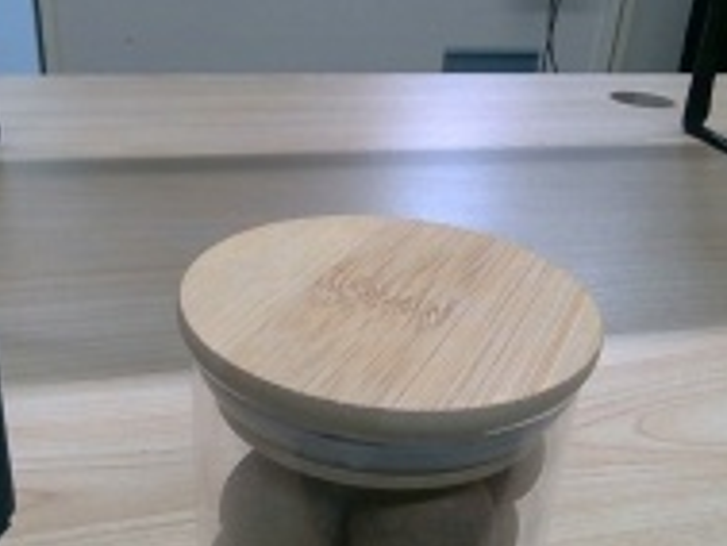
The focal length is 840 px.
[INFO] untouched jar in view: True.
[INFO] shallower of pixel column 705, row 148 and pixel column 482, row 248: Pixel column 482, row 248.
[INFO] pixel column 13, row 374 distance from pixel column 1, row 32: 149.4 cm.
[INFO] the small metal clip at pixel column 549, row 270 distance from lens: Not in this picture.
